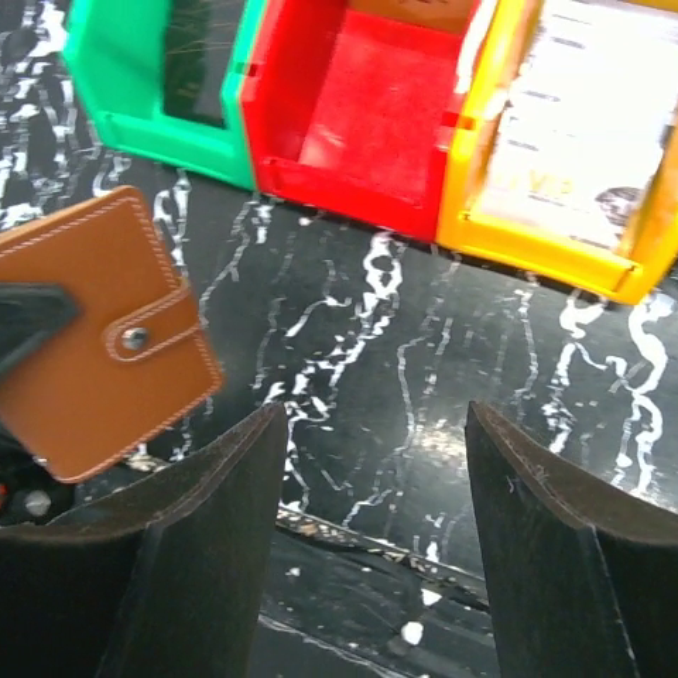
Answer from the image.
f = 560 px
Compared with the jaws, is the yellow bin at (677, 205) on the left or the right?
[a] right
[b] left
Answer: a
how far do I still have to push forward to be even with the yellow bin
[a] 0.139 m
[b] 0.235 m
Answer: a
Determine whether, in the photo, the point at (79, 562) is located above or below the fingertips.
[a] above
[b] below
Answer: b
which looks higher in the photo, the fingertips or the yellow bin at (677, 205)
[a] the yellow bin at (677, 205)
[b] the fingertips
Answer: a
